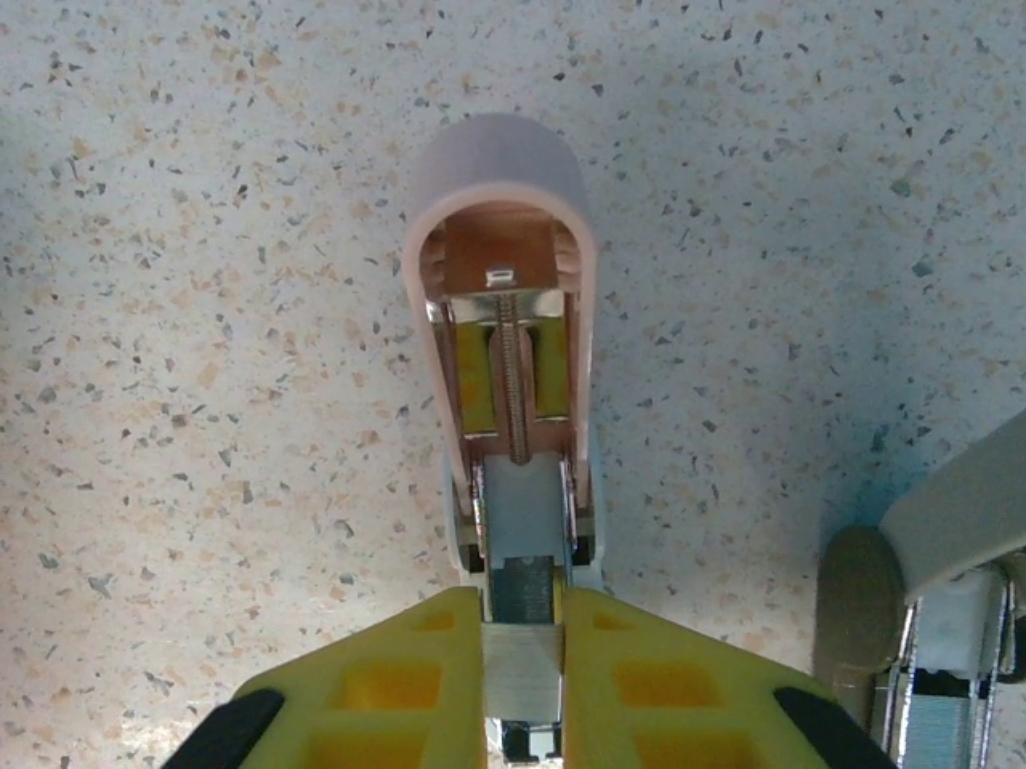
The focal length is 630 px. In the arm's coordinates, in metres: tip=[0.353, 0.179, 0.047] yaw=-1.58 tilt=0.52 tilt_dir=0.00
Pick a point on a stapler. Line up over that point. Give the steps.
Stapler: pixel (500, 321)
Going straight down, the gripper lands at: (524, 620)
Gap right in the image ≈ -0.002 m
Gap up in the image ≈ 0.043 m
Image right, in the arm's axes = (cos(yaw), sin(yaw)) = (cos(-1.58), sin(-1.58)) = (-0.009, -1.000)
Image up, in the arm's axes = (-sin(yaw), cos(yaw)) = (1.000, -0.009)
Move = gap right × image right + gap up × image up = -0.002 × (-0.009, -1.000) + 0.043 × (1.000, -0.009) = (0.043, 0.002) m
Goal = tip + move = (0.353, 0.179) + (0.043, 0.002) = (0.396, 0.181) m
Distance to move = √(0.043² + 0.002²) = 0.043 m
Lined up before moving (within 0.02 m)? 0.043 ≥ 0.02, so no
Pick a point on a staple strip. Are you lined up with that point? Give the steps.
Staple strip: pixel (521, 660)
Going straight down, the gripper lands at: (524, 620)
Gap right in the image ≈ -0.001 m
Gap up in the image ≈ -0.006 m
Image right, in the arm's axes = (cos(yaw), sin(yaw)) = (cos(-1.58), sin(-1.58)) = (-0.009, -1.000)
Image up, in the arm's axes = (-sin(yaw), cos(yaw)) = (1.000, -0.009)
Move = gap right × image right + gap up × image up = -0.001 × (-0.009, -1.000) + (-0.006) × (1.000, -0.009) = (-0.006, 0.001) m
Goal = tip + move = (0.353, 0.179) + (-0.006, 0.001) = (0.347, 0.180) m
Distance to move = √((-0.006)² + 0.001²) = 0.006 m
Lined up (within 0.02 m)? 0.006 < 0.02, so yes
